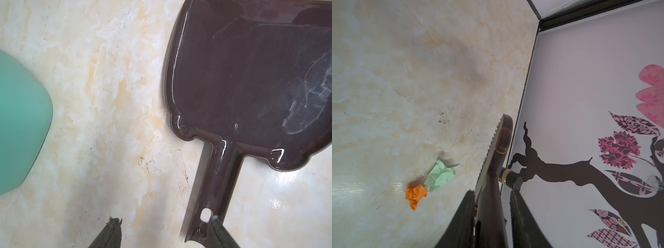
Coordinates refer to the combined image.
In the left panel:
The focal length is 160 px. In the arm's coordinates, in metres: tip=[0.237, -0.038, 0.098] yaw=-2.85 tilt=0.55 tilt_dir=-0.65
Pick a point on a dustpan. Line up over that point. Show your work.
Dustpan: at (265, 80)
Going straight down, the gripper lands at: (187, 182)
Gap right in the picture ≈ 0.076 m
Gap up in the picture ≈ 0.101 m
Picture right, in the arm's axes = (cos(yaw), sin(yaw)) = (cos(-2.85), sin(-2.85)) = (-0.958, -0.287)
Picture up, in the arm's axes = (-sin(yaw), cos(yaw)) = (0.287, -0.958)
Move = gap right × picture right + gap up × picture up = 0.076 × (-0.958, -0.287) + 0.101 × (0.287, -0.958) = (-0.044, -0.119) m
Target = tip + move = (0.237, -0.038) + (-0.044, -0.119) = (0.193, -0.157) m
Distance to move = √((-0.044)² + (-0.119)²) = 0.127 m
Lined up before the move (within 0.02 m)? 0.127 ≥ 0.02, so no
